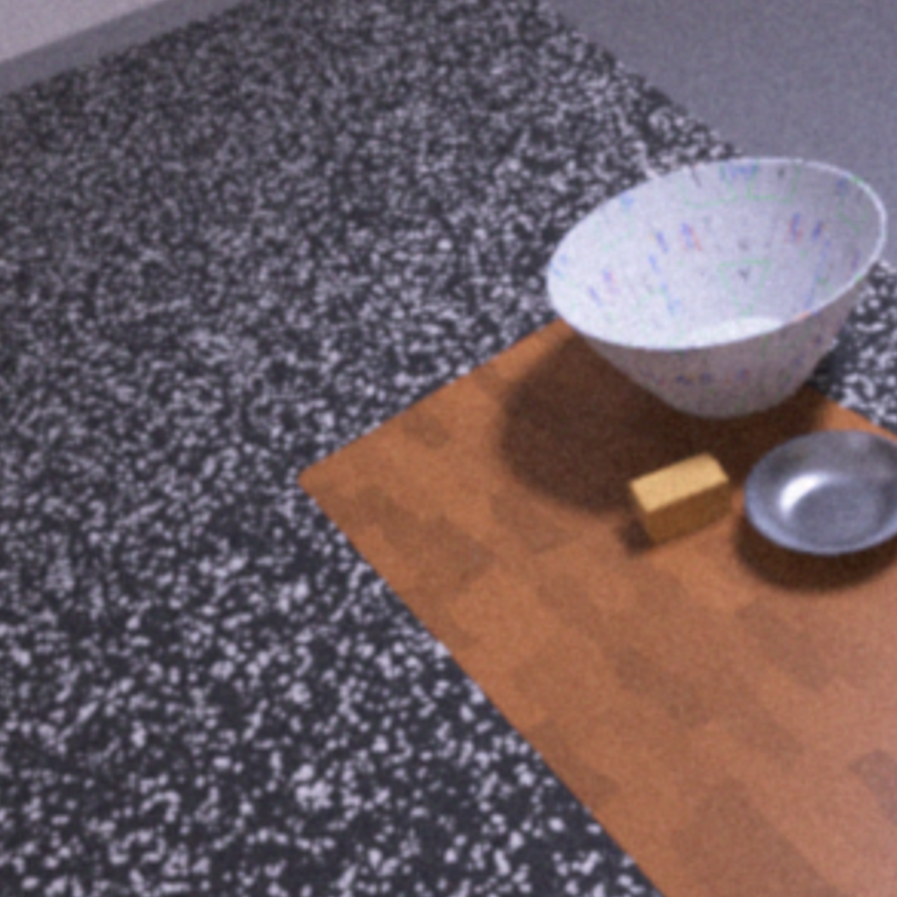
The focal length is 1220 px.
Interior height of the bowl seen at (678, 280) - 9.7 centimeters
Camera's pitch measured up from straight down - 54°
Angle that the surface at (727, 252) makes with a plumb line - 31°
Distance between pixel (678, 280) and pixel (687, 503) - 22.7 centimeters
